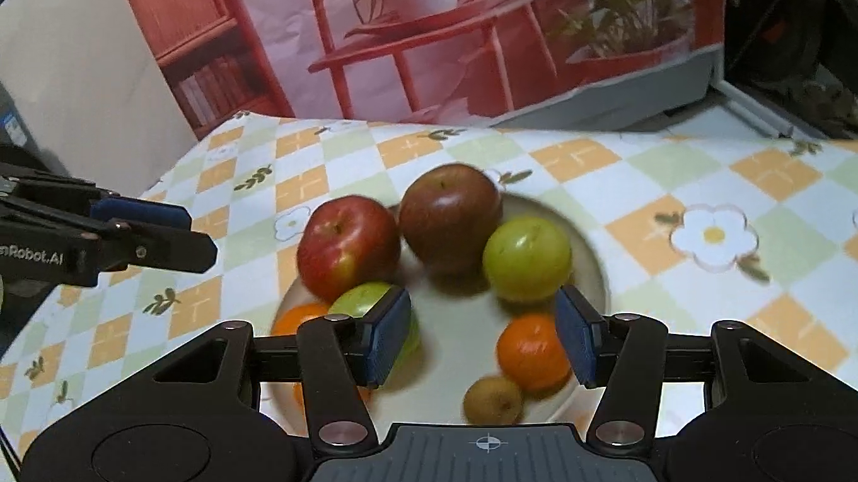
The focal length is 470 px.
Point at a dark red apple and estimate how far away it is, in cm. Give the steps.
Pixel: (451, 215)
Edge pixels: (427, 270), (469, 165)
Size in pixels = sqrt((469 - 427)^2 + (270 - 165)^2) = 113 px
Actual size: about 6.6 cm
Distance from the camera = focal length * actual size / size in pixels = 470 * 6.6 / 113 = 27.5 cm
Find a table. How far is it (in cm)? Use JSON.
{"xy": [787, 281], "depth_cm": 22.3}
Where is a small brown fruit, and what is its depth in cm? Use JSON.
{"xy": [495, 401], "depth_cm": 19.2}
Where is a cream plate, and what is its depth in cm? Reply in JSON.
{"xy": [596, 264], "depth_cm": 24.0}
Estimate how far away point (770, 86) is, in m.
1.076
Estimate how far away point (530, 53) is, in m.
0.951
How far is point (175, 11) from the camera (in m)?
0.677
